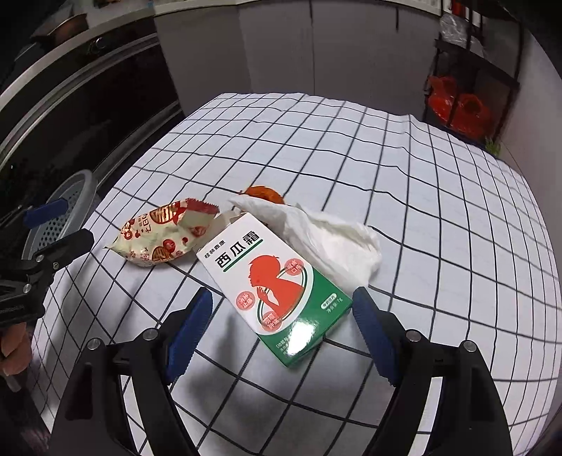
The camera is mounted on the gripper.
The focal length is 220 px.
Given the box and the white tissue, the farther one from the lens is the white tissue.
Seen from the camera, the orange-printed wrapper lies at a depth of 14.9cm.
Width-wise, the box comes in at 4.8cm.
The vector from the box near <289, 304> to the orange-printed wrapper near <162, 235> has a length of 11.1cm.
